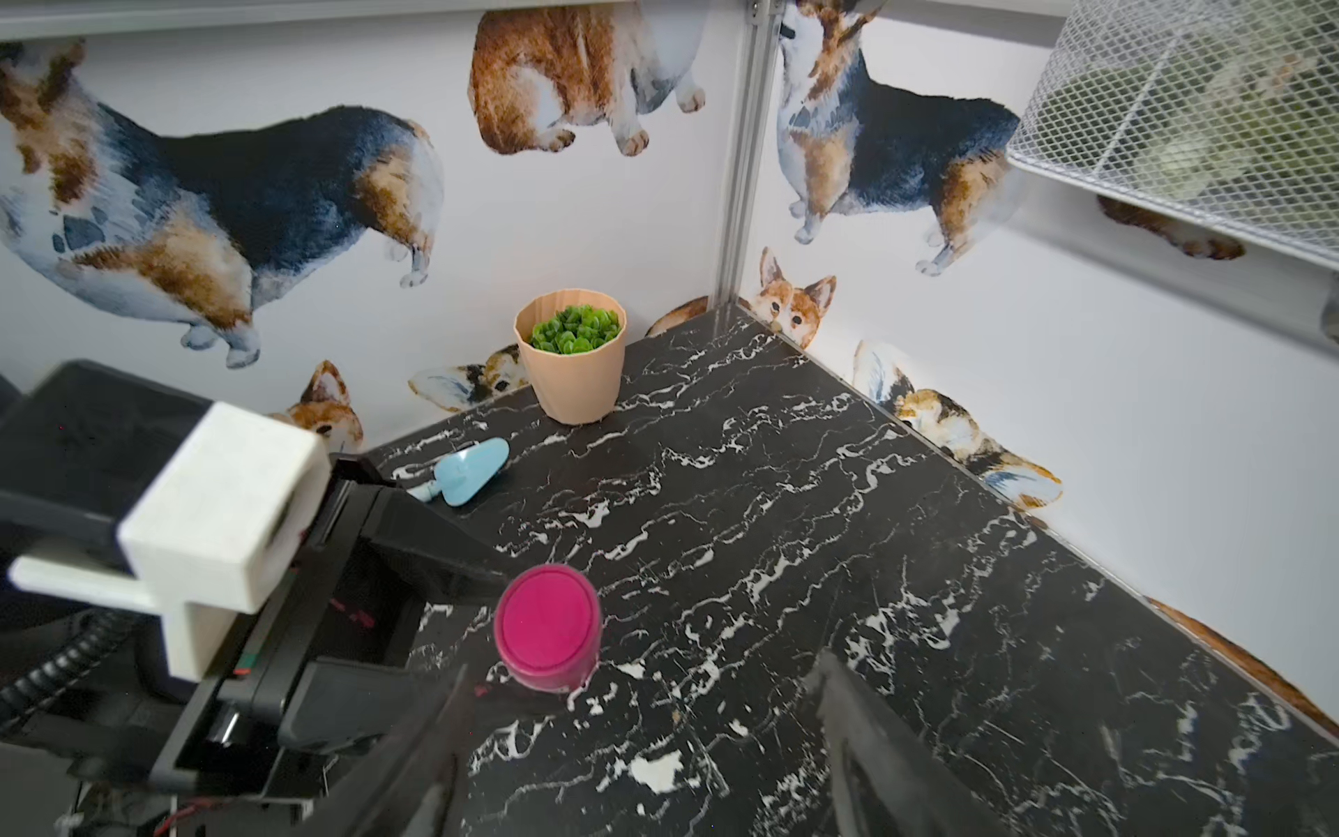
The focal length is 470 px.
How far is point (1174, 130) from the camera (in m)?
0.288
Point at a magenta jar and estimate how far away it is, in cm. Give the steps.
Position in the image: (546, 620)
Edge pixels: (494, 628), (600, 628)
Size in pixels = 600 - 494 = 106 px
True size ≈ 3.4 cm
Distance = focal length × true size / size in pixels = 470 × 3.4 / 106 = 15.1 cm
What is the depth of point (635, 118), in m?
0.588
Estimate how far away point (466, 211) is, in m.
0.541
